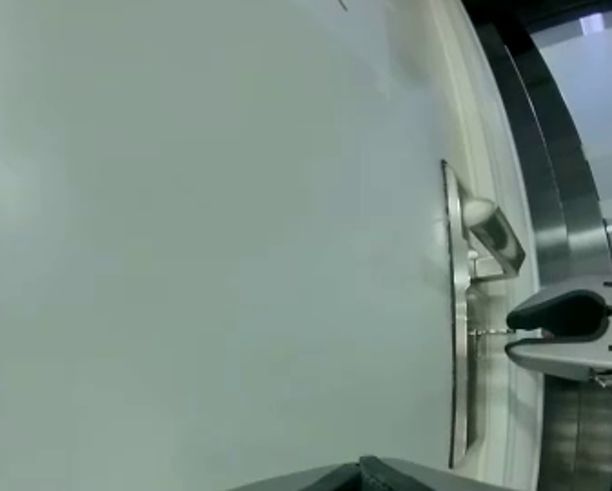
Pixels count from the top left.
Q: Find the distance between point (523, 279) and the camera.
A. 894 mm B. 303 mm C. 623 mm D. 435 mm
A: B
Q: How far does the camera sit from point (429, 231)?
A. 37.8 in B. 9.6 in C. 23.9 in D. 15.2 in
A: B
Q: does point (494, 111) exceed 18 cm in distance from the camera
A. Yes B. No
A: A
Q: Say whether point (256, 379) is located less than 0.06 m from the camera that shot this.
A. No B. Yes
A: A
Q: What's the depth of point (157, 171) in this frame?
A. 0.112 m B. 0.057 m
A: A
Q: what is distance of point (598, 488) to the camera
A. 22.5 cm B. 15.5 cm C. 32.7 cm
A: A
